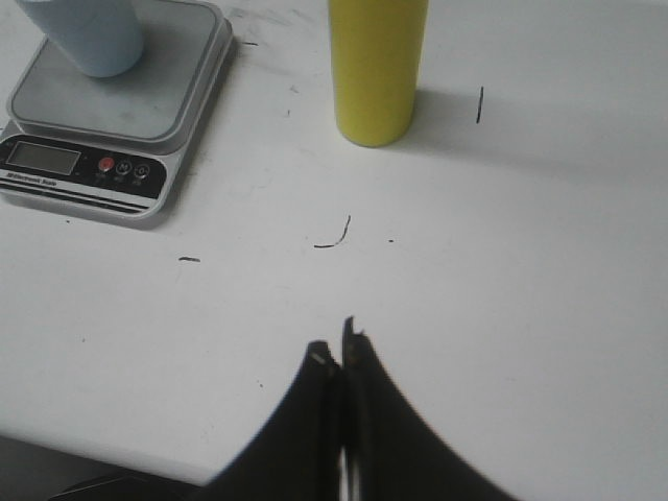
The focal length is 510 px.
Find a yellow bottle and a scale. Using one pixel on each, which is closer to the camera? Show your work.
Yellow bottle: at (377, 33), depth ≈ 30.3 cm
Scale: at (96, 146), depth ≈ 39.8 cm
Compare the depths: 30.3 < 39.8
Answer: yellow bottle
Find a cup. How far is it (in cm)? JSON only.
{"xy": [96, 31], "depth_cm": 35.6}
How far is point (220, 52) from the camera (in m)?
0.430
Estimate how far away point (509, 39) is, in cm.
45.3
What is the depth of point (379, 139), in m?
0.402
